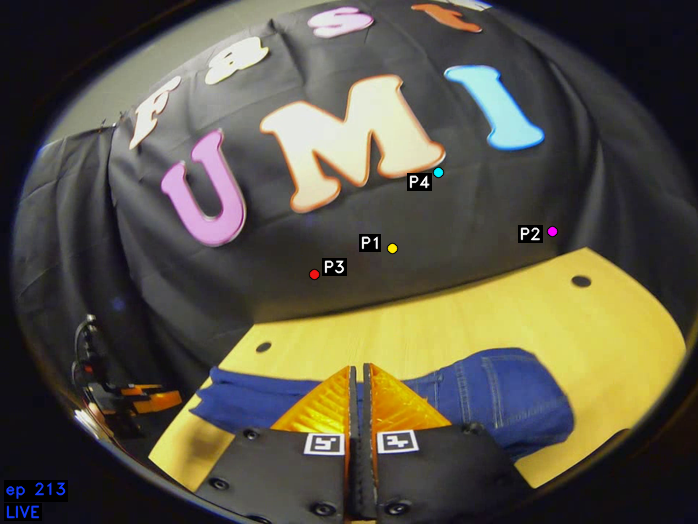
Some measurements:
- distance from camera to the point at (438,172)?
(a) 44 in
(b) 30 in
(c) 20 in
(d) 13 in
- d
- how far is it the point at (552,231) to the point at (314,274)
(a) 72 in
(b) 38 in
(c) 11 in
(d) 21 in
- d
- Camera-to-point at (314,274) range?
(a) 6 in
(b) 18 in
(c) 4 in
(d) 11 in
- b
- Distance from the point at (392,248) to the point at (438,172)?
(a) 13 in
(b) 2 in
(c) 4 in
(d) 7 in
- d
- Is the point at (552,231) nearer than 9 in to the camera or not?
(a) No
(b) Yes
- a
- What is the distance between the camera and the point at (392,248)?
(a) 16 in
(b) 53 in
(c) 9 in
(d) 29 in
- a
